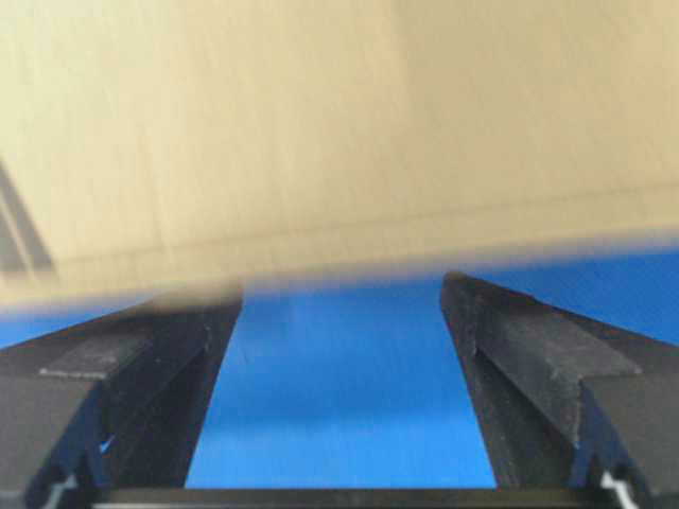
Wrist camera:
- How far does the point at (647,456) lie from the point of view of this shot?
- Roughly 7.6 centimetres from the viewpoint.
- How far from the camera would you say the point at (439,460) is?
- Maybe 19.0 centimetres.
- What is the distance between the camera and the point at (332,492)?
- The depth is 7.7 centimetres.
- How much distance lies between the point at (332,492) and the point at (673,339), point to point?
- approx 14.3 centimetres
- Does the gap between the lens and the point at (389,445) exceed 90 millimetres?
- yes
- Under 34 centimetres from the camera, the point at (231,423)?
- yes
